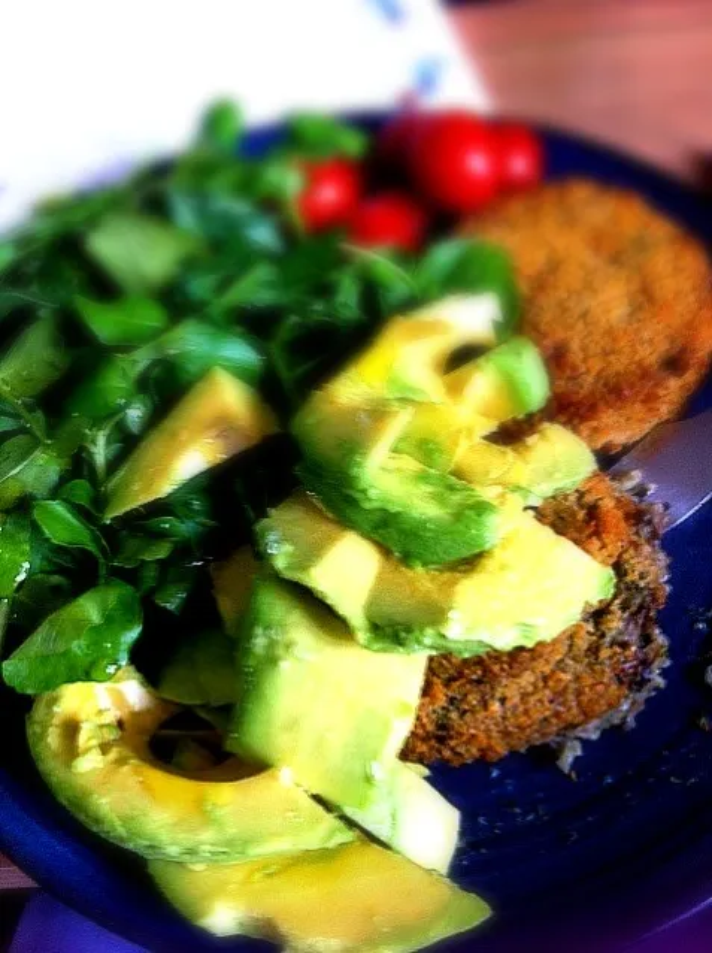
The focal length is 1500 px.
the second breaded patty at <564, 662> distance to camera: 310 mm
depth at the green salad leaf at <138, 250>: 397 mm
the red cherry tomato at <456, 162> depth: 432 mm
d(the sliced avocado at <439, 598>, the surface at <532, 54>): 286 mm
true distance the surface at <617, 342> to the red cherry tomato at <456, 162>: 91 mm
